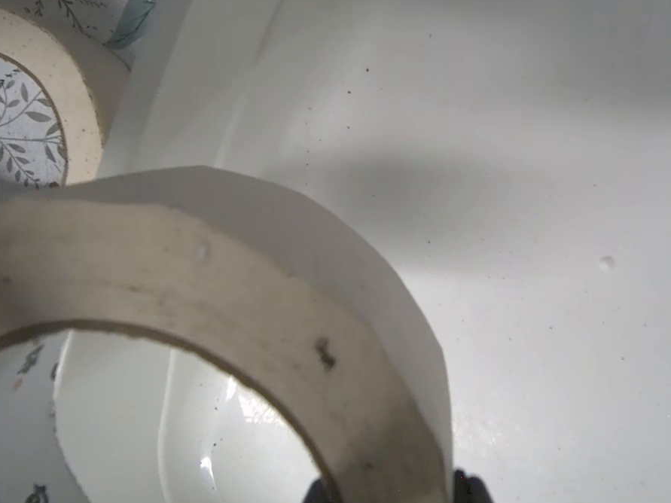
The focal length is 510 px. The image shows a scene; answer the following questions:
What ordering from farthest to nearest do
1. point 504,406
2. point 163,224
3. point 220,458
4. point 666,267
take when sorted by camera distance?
point 220,458
point 504,406
point 666,267
point 163,224

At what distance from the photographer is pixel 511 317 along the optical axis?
21.9 centimetres

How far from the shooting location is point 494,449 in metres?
0.23

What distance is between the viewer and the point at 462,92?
209 millimetres

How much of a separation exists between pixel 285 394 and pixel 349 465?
0.01 metres

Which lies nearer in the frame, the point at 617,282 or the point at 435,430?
the point at 435,430

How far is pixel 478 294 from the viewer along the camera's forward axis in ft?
0.72

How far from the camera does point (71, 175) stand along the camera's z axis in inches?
9.01

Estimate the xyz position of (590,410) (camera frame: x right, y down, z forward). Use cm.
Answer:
(11.4, 6.6, 21.6)

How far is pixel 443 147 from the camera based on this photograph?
0.21 meters

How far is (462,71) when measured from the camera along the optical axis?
0.682 ft

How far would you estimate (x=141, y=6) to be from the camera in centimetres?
24.8

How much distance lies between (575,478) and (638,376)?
2.07 inches

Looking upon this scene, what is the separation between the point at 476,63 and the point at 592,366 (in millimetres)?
133

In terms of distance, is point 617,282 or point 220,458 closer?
point 617,282

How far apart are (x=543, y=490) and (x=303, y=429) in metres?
0.19

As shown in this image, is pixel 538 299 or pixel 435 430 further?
pixel 538 299

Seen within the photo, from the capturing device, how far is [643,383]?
20.8 cm

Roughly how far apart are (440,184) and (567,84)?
0.07 m

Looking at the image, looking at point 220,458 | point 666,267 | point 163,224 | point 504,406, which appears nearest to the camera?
point 163,224

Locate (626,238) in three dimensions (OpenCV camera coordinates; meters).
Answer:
(0.124, -0.005, 0.200)

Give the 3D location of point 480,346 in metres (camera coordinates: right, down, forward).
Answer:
(0.066, 0.040, 0.225)

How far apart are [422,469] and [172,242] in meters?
0.05
